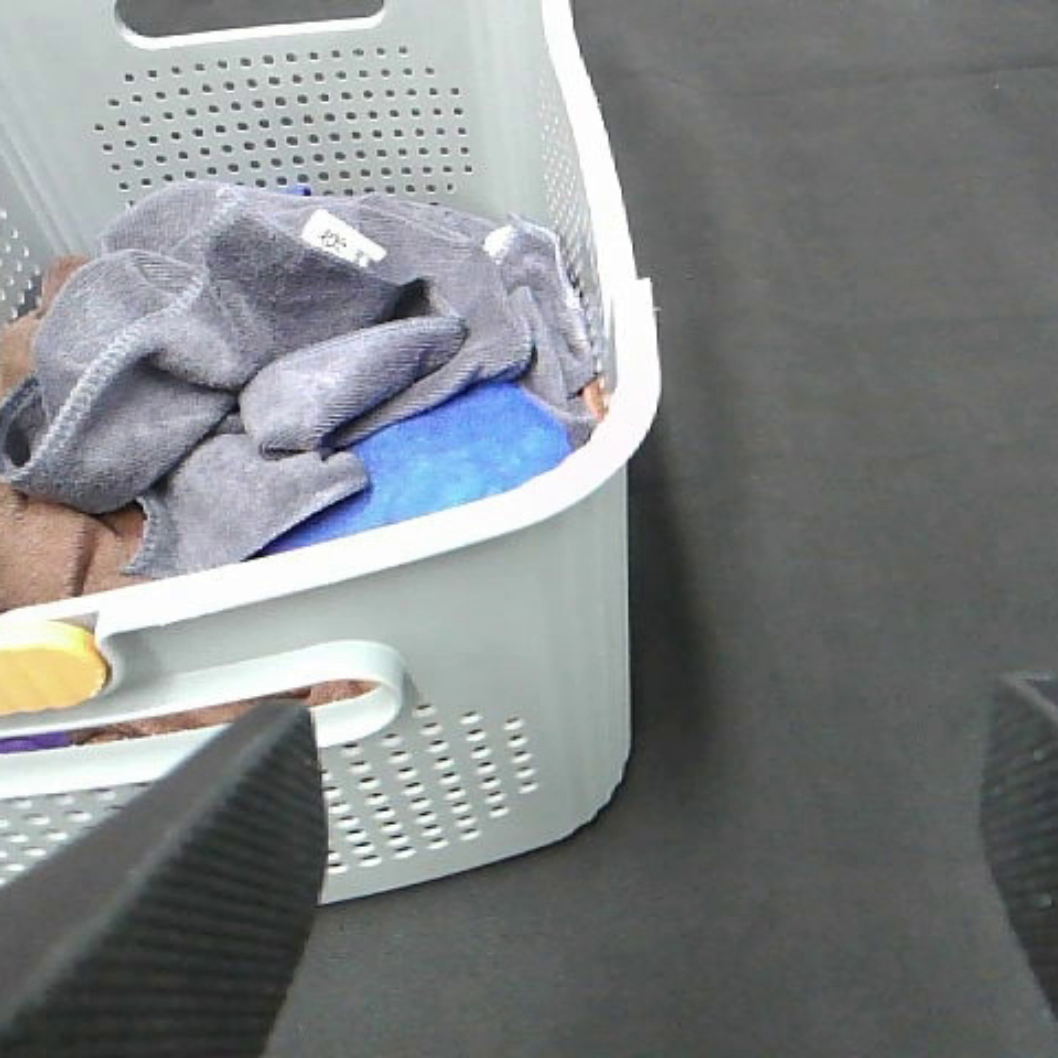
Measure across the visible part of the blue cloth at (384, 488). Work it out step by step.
True size ~ 10.8 cm
Edge pixels: (283, 536), (549, 412)
Size in pixels = sqrt((549 - 283)**2 + (536 - 412)**2) = 293 px
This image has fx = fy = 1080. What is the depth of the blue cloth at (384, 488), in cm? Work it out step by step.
Depth = focal length * true size / size in pixels = 1080 * 10.8 / 293 = 39.8 cm
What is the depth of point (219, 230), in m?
0.375
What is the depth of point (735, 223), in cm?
60.0
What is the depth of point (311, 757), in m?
0.116
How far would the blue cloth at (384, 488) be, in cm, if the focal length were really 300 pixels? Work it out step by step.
Depth = focal length * true size / size in pixels = 300 * 10.8 / 293 = 11.1 cm
